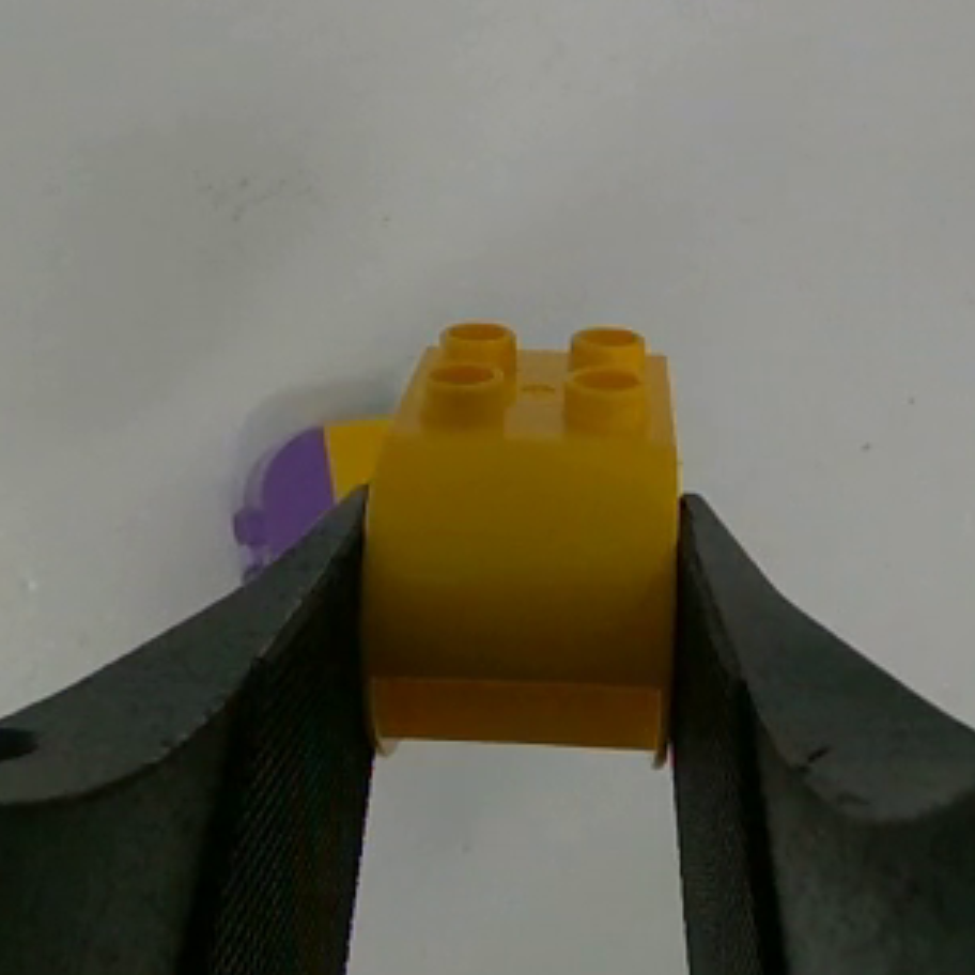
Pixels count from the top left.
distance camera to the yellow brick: 12.8 cm
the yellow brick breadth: 3.1 cm
